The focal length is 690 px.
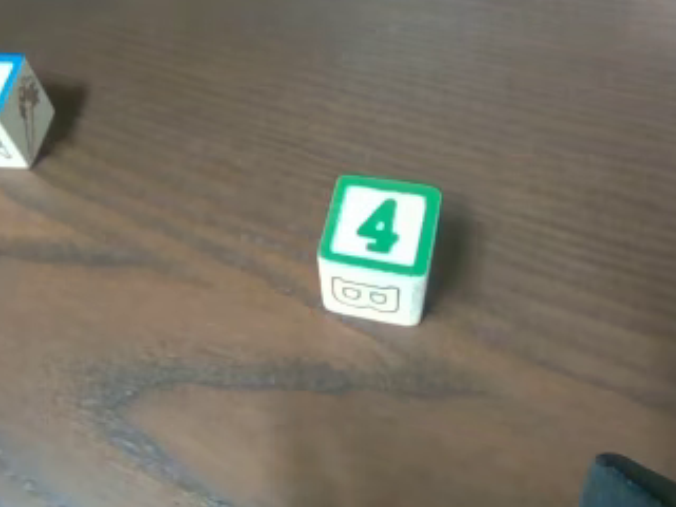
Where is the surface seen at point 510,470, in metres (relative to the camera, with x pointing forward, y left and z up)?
(0.187, -0.044, -0.057)

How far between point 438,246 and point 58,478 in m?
0.14

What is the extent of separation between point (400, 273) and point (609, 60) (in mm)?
131

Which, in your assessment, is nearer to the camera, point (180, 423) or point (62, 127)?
point (180, 423)

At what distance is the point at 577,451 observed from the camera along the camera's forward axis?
19.0 cm

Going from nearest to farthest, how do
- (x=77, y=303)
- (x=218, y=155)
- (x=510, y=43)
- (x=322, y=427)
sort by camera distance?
1. (x=322, y=427)
2. (x=77, y=303)
3. (x=218, y=155)
4. (x=510, y=43)

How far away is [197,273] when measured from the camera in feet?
0.72

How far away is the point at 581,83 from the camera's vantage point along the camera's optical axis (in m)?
0.26

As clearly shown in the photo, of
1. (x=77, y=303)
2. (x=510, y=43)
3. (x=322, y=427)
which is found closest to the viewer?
(x=322, y=427)

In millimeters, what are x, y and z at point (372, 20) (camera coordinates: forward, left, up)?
(277, -13, 92)

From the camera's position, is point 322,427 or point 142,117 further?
point 142,117

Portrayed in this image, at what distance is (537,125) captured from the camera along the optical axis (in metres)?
0.25

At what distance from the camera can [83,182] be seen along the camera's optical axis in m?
0.24

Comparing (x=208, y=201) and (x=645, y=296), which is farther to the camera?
(x=208, y=201)

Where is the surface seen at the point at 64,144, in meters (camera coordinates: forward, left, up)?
(0.251, 0.105, 0.042)

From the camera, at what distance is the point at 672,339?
205 millimetres

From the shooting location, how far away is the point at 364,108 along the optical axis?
9.99 inches

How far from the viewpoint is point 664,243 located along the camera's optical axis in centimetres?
22.1

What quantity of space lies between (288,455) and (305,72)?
14.5cm

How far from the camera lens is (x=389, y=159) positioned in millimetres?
241

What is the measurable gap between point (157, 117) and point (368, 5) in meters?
0.10

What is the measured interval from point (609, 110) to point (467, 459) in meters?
0.13
